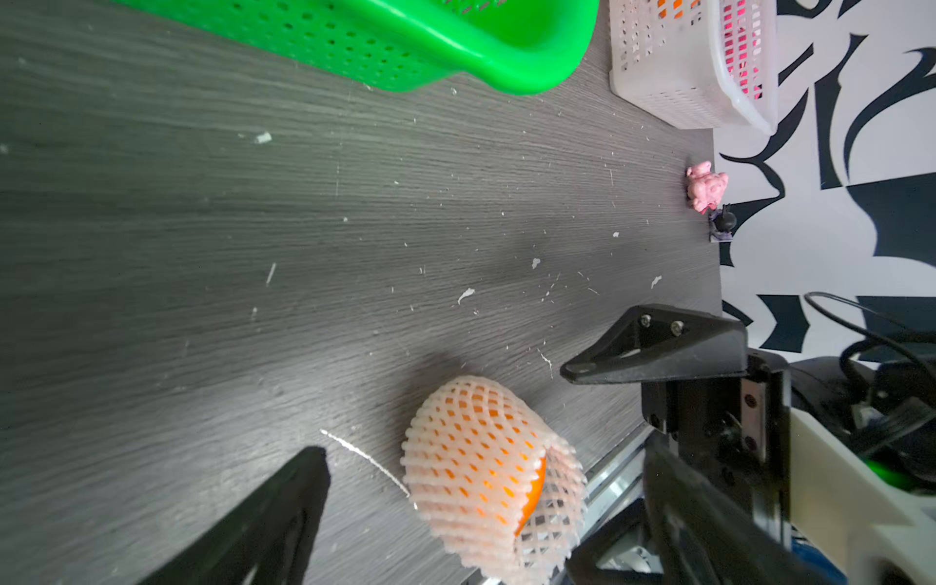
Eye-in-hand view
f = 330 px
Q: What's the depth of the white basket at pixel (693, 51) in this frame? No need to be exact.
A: 27 cm
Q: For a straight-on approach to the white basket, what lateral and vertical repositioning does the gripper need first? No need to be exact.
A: 18 cm right, 12 cm up
